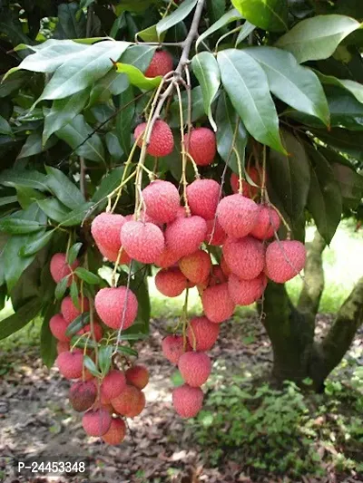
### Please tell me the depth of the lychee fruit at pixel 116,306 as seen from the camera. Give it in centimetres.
Close to 68.1 centimetres.

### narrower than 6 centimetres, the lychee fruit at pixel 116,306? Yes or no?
Yes.

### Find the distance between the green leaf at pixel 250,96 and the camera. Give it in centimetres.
That's 62.4 centimetres.

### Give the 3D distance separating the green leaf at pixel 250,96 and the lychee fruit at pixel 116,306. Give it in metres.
Straight line: 0.198 metres.

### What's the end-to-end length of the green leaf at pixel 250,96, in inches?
Estimated 3.4 inches.

